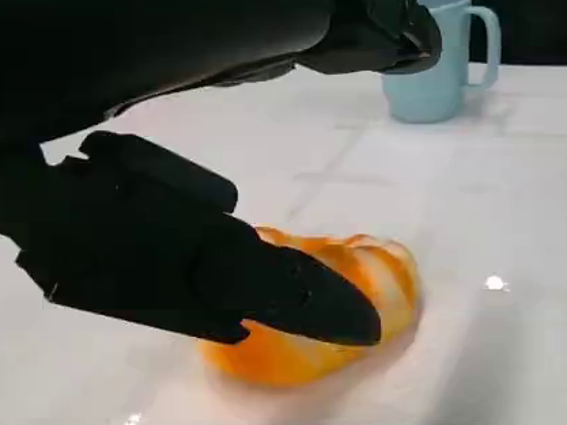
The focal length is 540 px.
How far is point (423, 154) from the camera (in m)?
0.406
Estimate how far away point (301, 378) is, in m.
0.224
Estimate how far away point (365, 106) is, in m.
0.500
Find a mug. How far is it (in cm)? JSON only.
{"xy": [430, 97], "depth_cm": 43.5}
